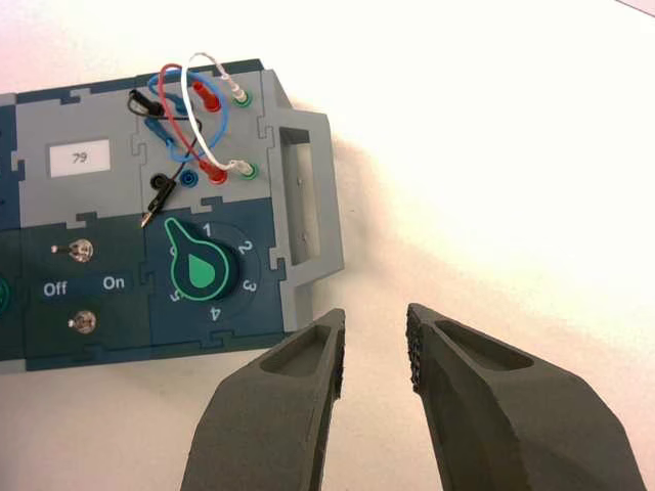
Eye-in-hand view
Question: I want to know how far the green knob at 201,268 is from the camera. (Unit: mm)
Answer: 306 mm

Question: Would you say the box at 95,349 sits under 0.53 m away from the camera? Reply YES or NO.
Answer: YES

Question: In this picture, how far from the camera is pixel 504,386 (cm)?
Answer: 7.9 cm

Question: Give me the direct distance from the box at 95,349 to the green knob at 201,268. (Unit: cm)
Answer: 10.8 cm

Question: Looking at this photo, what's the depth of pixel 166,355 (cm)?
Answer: 32.5 cm

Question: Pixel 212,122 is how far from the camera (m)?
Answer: 0.336 m

